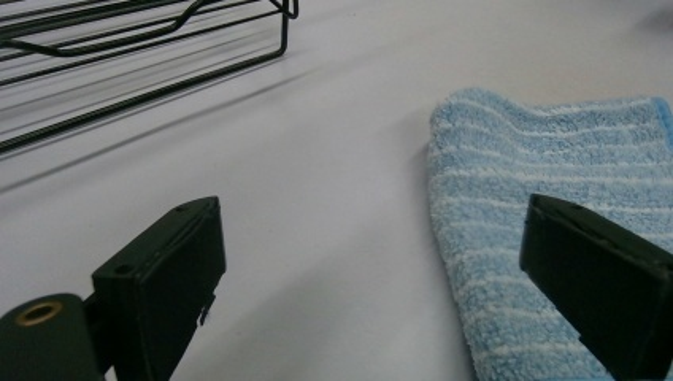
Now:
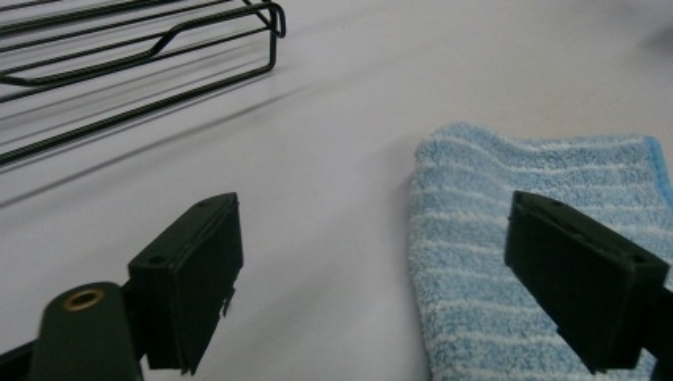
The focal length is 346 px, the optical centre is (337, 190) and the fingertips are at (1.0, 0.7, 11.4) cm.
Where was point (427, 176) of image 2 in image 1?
[444, 137]
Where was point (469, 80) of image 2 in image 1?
[474, 57]
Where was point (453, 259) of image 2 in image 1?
[475, 213]
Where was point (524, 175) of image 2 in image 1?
[537, 139]
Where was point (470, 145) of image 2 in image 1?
[484, 108]
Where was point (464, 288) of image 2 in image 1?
[489, 238]
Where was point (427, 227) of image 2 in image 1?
[448, 185]
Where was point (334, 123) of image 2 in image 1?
[347, 100]
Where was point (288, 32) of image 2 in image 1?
[300, 15]
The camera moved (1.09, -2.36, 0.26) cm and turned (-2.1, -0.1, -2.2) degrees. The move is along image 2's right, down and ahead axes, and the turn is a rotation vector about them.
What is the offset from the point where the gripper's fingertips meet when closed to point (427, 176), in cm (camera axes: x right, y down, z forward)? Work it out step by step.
Same point in image 1: (444, 137)
Lens distortion: small
With the camera's turn undone = (444, 137) rotated by (2.1, 0.1, 2.2) degrees = (448, 128)
Parallax in y = 128 - 176 = -48 px
Pixels from centre = 128 - 190 = -62 px
Depth = (focal length × move down - pixels from centre × move ahead) / parallax = (346 × (-2.36) - (-62) × 0.26) / (-48) = (-816.56 - (-16.12)) / (-48) = -800.44 / (-48) = 16.7 cm
Right of the camera = (x - centre x) × depth / focal length = (427 - 337) × 16.7 / 346 = 4.3 cm
Down from the camera = (y - centre y) × depth / focal length = (176 - 190) × 16.7 / 346 = -0.7 cm
Offset = (right, down, depth) - fingertips = (4.3, -0.7, 16.7) - (1.0, 0.7, 11.4) = (3.3, -1.4, 5.3) cm
Between the fingers? no
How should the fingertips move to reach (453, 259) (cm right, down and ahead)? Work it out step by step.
Same point in image 1: (475, 213)
Lens distortion: small
With the camera's turn undone = (475, 213) rotated by (2.1, 0.1, 2.2) degrees = (475, 206)
Parallax in y = 206 - 259 = -53 px
Pixels from centre = 206 - 190 = 16 px
Depth = (focal length × move down - pixels from centre × move ahead) / parallax = (346 × (-2.36) - 16 × 0.26) / (-53) = (-816.56 - 4.16) / (-53) = -820.72 / (-53) = 15.5 cm
Right of the camera = (x - centre x) × depth / focal length = (453 - 337) × 15.5 / 346 = 5.2 cm
Down from the camera = (y - centre y) × depth / focal length = (259 - 190) × 15.5 / 346 = 3.1 cm
Offset = (right, down, depth) - fingertips = (5.2, 3.1, 15.5) - (1.0, 0.7, 11.4) = (4.2, 2.4, 4.1) cm
Between the fingers? no
